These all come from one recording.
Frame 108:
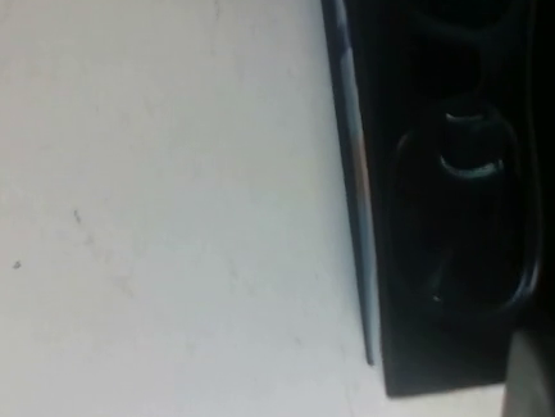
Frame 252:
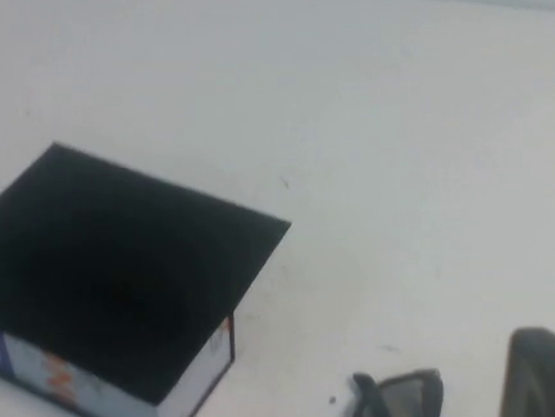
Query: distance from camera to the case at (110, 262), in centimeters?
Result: 40.6 centimeters
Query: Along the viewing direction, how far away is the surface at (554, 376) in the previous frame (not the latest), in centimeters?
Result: 9.5 centimeters
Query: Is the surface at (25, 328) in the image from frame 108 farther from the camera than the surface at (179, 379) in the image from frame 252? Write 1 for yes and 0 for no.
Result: 0
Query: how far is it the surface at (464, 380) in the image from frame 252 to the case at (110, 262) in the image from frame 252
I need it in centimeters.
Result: 19.5 centimeters
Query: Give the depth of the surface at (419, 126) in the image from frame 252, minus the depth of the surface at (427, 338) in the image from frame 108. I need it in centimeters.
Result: 37.2 centimeters
